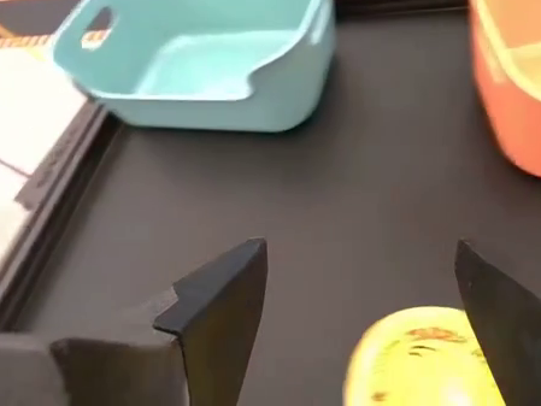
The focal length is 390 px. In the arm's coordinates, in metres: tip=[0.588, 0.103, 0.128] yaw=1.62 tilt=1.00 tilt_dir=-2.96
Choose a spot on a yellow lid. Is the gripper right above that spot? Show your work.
Yellow lid: at (417, 363)
Spot straight below the gripper: (392, 363)
Offset right in the picture ≈ 0.012 m
Offset up in the picture ≈ -0.023 m
Picture right, in the arm's axes = (cos(yaw), sin(yaw)) = (cos(1.62), sin(1.62)) = (-0.049, 0.999)
Picture up, in the arm's axes = (-sin(yaw), cos(yaw)) = (-0.999, -0.049)
Move = offset right × picture right + offset up × picture up = 0.012 × (-0.049, 0.999) + (-0.023) × (-0.999, -0.049) = (0.022, 0.013) m
New position = tip + move = (0.588, 0.103) + (0.022, 0.013) = (0.610, 0.116) m
Length of the move = √(0.022² + 0.013²) = 0.026 m
Lined up (within 0.02 m)? 0.026 ≥ 0.02, so no
